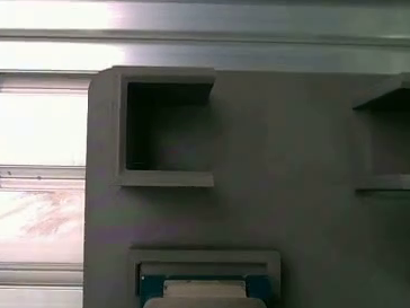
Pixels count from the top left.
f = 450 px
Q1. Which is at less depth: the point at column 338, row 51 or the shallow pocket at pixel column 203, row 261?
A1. the shallow pocket at pixel column 203, row 261

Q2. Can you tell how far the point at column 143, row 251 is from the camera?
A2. 16.8 cm

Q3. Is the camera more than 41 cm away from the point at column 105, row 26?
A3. no

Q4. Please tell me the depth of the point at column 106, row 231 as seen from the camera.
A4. 17.5 cm

